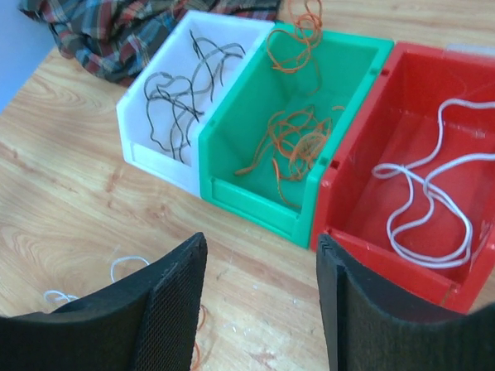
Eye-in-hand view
left or right from the gripper to the white bin at (166, 157) = left
the white bin at (166, 157) along-axis offset from the jaw tips (meters) = 0.18
